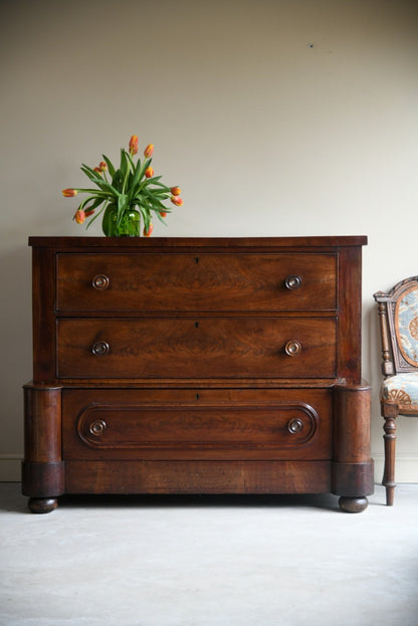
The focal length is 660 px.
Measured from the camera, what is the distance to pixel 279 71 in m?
3.14

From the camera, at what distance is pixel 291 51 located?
3139mm

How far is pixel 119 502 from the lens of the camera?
2.72 metres

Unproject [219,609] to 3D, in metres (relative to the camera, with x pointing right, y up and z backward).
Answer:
(0.03, -0.77, -1.73)

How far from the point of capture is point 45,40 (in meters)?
3.14

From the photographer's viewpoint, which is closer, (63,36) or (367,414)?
(367,414)

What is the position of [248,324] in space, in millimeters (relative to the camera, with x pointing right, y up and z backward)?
(154, -43, -2578)

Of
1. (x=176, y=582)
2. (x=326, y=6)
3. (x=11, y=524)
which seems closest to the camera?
(x=176, y=582)

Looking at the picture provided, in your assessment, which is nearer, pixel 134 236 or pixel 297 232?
pixel 134 236

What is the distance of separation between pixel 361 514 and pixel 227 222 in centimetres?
143

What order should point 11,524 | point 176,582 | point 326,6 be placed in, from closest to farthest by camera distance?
point 176,582 < point 11,524 < point 326,6

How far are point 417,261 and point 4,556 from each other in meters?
2.20

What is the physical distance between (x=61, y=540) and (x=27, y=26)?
233cm

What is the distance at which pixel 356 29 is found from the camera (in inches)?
123

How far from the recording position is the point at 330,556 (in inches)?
83.2

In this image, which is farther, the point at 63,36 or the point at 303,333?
the point at 63,36

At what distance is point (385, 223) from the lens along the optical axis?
3158 millimetres

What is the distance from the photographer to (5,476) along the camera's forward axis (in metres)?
3.15

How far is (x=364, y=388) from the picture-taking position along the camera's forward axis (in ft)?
8.32

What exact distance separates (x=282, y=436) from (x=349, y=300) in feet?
1.92

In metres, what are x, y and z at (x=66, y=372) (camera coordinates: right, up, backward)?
(-0.55, -0.23, -2.59)

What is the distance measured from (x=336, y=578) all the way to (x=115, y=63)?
2434 mm

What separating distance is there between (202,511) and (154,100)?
1.87 meters
